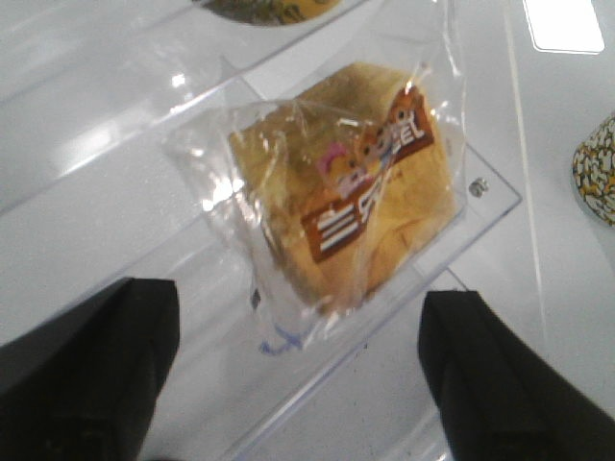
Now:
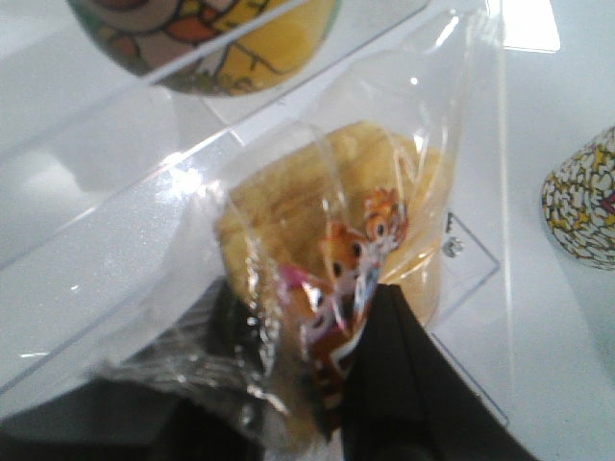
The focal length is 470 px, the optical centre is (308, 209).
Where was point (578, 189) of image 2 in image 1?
[606, 153]
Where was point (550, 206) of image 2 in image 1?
[580, 174]
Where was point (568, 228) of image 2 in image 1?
[599, 193]
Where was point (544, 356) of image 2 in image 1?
[578, 317]
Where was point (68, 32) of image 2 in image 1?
[128, 31]
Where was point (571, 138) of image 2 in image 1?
[602, 112]
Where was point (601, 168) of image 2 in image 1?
out of view
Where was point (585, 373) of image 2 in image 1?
out of view
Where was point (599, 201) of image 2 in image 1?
out of view
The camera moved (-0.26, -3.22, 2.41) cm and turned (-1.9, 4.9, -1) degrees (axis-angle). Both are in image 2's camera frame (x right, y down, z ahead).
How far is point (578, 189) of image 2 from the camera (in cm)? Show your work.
Match in image 1: (606, 153)
Lens distortion: small
With the camera's turn undone = (606, 153) rotated by (1.9, -4.9, 1) degrees = (555, 145)
Disparity in y = 145 - 189 = -44 px
Pixels from centre = 145 - 209 = -64 px
Depth = (focal length * move down - pixels from centre * move ahead) / disparity = (470 * (-3.22) - (-64) * 2.41) / (-44) = (-1513.4 - (-154.24)) / (-44) = -1359.16 / (-44) = 30.9 cm
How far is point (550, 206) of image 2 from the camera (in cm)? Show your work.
Match in image 1: (580, 174)
Lens distortion: small
With the camera's turn undone = (580, 174) rotated by (1.9, -4.9, 1) degrees = (530, 164)
Disparity in y = 164 - 206 = -42 px
Pixels from centre = 164 - 209 = -45 px
Depth = (focal length * move down - pixels from centre * move ahead) / disparity = (470 * (-3.22) - (-45) * 2.41) / (-42) = (-1513.4 - (-108.45)) / (-42) = -1404.95 / (-42) = 33.5 cm
